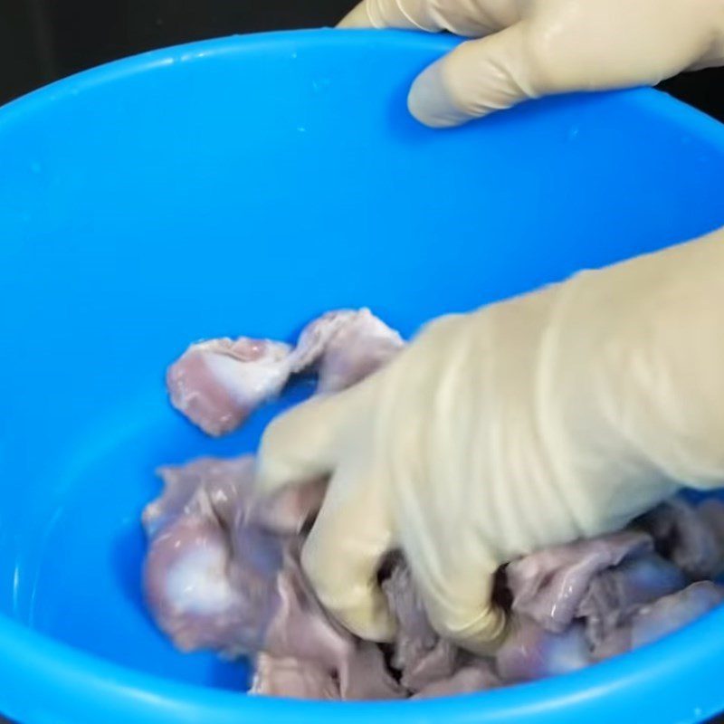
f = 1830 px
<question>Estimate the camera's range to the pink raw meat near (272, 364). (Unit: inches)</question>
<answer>Roughly 24.1 inches.</answer>
